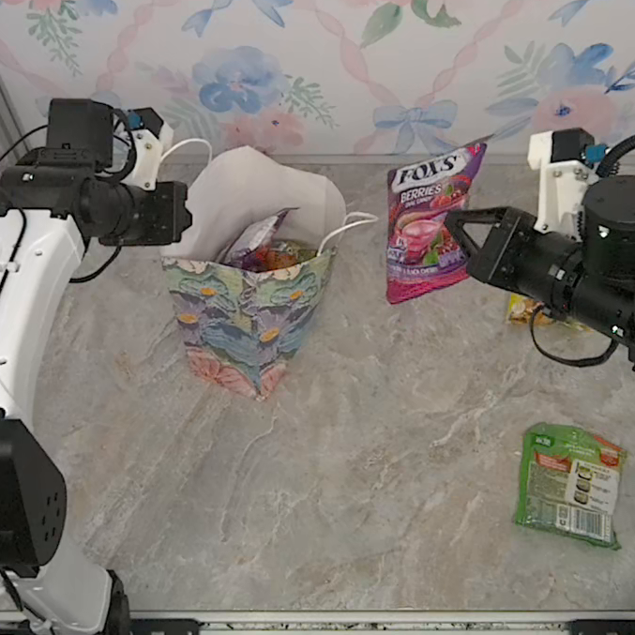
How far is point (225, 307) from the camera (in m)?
0.82
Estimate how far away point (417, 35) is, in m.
1.08
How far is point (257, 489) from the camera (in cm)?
87.9
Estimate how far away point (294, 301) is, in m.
0.82
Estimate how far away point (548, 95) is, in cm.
117.2
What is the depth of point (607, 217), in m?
0.47
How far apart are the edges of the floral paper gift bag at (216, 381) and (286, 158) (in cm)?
31.8
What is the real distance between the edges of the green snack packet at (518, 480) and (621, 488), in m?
0.13
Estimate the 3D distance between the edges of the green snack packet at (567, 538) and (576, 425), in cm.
14.1
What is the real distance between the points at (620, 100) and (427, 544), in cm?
78.6
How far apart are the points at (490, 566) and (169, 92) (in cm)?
83.9
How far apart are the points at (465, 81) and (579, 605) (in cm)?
76.2
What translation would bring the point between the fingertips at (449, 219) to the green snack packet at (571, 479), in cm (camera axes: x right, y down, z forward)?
19.1, 32.2, 20.7
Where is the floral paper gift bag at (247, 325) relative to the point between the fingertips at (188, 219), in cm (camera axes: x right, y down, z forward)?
7.1, 12.4, -1.2
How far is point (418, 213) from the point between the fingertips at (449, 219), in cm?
4.4
